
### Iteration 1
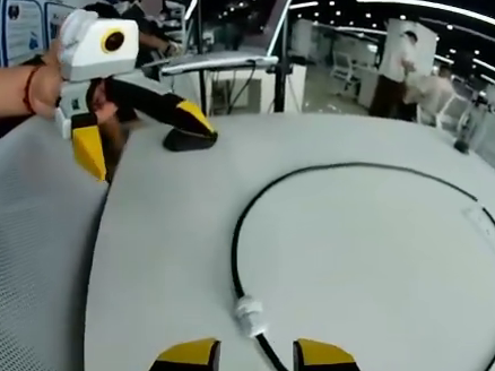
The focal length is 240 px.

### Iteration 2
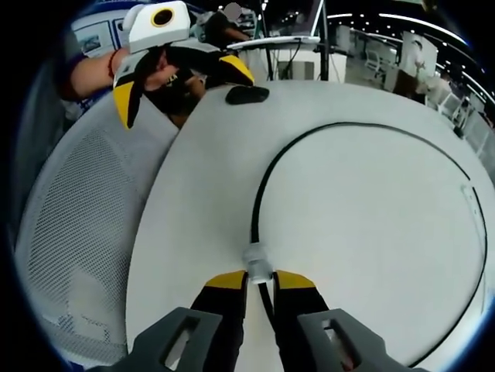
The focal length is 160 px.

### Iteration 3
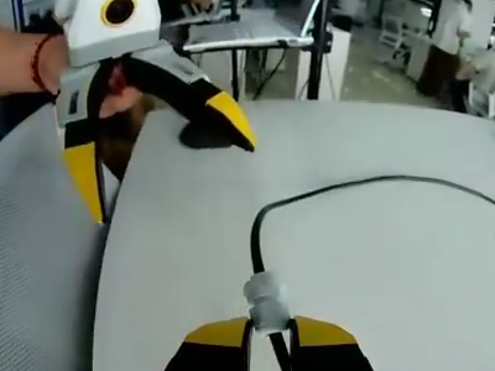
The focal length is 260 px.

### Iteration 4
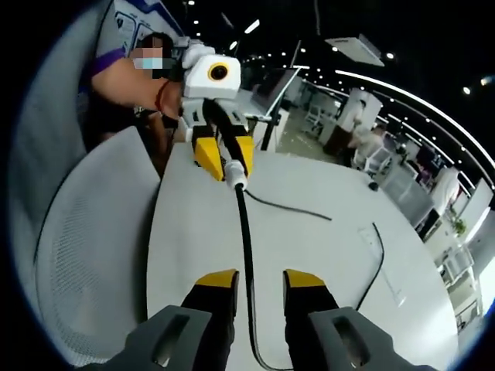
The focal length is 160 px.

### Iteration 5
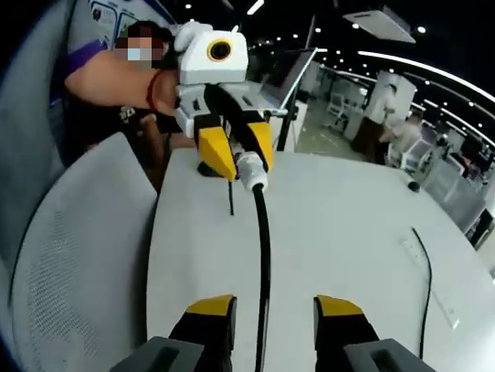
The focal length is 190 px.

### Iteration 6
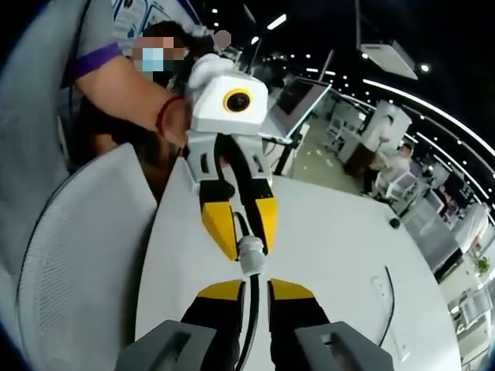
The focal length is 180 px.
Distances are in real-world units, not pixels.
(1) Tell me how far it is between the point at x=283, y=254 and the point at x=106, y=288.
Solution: approximately 36.8 centimeters
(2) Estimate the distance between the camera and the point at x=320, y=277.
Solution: approximately 36.2 centimeters
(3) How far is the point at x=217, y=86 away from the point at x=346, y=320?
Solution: approximately 47.5 centimeters
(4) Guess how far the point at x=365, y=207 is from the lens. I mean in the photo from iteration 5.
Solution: approximately 48.4 centimeters
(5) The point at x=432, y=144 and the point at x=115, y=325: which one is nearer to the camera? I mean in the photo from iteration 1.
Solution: the point at x=115, y=325
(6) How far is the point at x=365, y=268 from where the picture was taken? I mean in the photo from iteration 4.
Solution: approximately 34.2 centimeters
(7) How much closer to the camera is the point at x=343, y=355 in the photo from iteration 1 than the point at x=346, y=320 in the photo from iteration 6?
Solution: 20.1 centimeters
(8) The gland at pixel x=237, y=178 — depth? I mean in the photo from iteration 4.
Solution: approximately 14.9 centimeters
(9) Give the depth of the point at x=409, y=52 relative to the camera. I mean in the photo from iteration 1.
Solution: approximately 239.6 centimeters
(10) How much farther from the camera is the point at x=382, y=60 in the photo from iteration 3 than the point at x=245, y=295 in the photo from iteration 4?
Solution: 357.7 centimeters
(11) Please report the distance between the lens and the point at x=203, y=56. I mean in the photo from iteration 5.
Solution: approximately 17.2 centimeters
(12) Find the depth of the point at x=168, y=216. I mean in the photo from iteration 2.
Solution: approximately 17.3 centimeters
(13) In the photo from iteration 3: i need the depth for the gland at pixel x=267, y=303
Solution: approximately 11.0 centimeters
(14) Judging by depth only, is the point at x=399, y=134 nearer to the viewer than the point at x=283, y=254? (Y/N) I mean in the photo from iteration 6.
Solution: N
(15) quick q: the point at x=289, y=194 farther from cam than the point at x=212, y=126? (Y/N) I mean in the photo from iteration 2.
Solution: N
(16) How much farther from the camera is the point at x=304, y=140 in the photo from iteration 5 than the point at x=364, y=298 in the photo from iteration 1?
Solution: 304.5 centimeters
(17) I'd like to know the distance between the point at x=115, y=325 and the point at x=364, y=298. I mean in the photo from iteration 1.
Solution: approximately 23.0 centimeters
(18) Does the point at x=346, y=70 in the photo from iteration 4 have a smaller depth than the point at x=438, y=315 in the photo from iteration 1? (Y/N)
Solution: N
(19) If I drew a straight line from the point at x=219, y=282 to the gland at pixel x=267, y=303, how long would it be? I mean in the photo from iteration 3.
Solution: approximately 15.7 centimeters
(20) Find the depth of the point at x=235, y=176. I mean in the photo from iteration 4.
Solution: approximately 15.0 centimeters
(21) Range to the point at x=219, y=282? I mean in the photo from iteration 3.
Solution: approximately 25.6 centimeters
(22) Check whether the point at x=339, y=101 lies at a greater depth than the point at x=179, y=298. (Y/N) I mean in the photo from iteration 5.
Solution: Y
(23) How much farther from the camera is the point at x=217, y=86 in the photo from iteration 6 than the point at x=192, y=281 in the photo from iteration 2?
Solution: 2.2 centimeters
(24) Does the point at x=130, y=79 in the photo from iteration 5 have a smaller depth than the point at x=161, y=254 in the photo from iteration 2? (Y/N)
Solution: N
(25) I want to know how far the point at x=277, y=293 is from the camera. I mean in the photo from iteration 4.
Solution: approximately 25.4 centimeters
